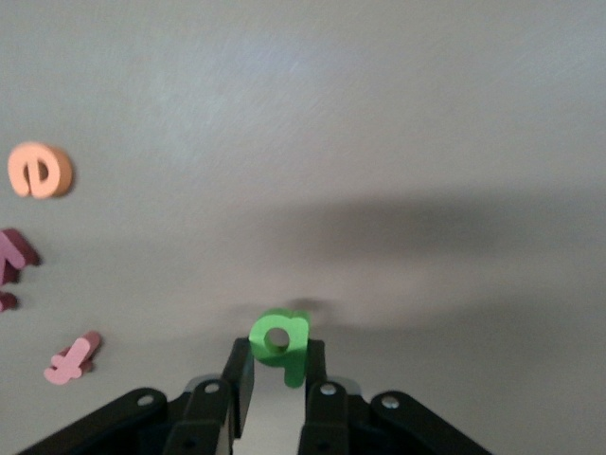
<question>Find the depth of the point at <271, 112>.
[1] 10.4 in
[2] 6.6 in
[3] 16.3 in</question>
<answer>2</answer>
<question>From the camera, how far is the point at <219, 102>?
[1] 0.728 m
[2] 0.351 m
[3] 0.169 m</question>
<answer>3</answer>
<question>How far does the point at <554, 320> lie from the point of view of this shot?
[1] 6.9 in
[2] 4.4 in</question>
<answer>1</answer>
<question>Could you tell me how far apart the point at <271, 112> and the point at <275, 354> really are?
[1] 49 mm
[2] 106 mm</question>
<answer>2</answer>
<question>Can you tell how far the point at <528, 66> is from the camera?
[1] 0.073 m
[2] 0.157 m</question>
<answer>2</answer>
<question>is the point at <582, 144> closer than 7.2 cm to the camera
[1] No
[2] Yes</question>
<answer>1</answer>
